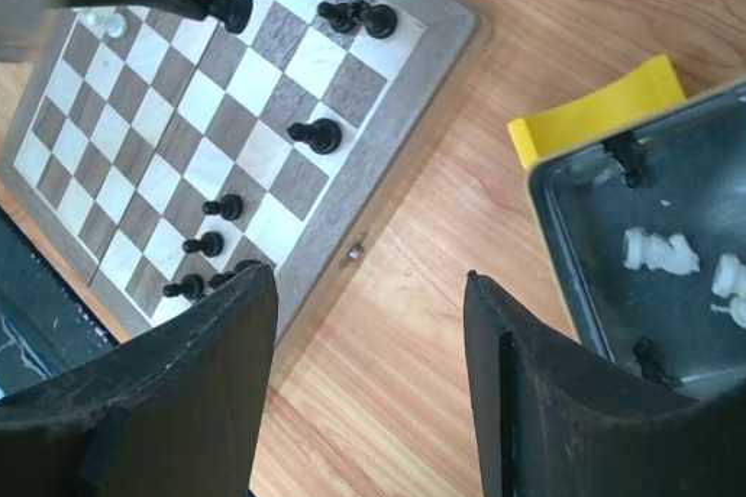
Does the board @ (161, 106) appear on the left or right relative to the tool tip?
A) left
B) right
A)
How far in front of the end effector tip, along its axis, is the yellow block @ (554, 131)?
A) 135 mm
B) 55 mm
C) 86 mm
A)
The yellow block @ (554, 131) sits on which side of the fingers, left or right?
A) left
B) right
B)
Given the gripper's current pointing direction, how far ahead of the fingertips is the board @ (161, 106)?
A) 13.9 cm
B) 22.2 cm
B)
